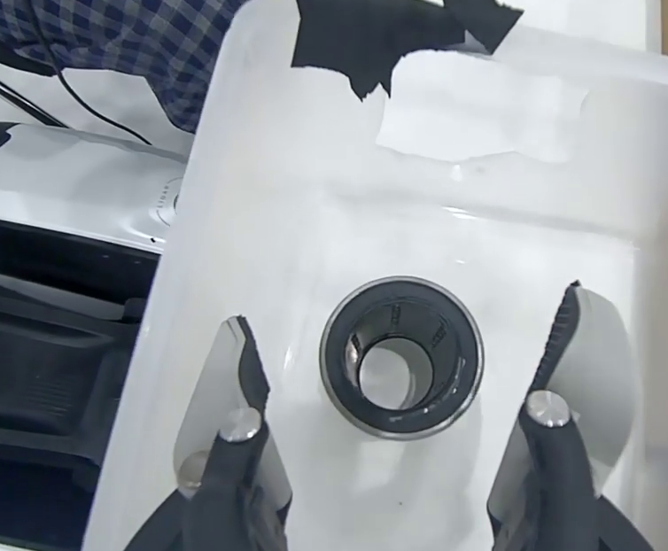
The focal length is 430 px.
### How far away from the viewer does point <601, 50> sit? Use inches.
4.8 inches.

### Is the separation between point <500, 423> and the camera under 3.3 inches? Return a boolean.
False

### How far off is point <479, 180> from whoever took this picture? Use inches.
Maybe 7.6 inches.

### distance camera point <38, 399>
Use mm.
Roughly 522 millimetres.

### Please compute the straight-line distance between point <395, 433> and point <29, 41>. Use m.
About 0.505 metres apart.

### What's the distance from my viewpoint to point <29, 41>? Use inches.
Around 17.2 inches.

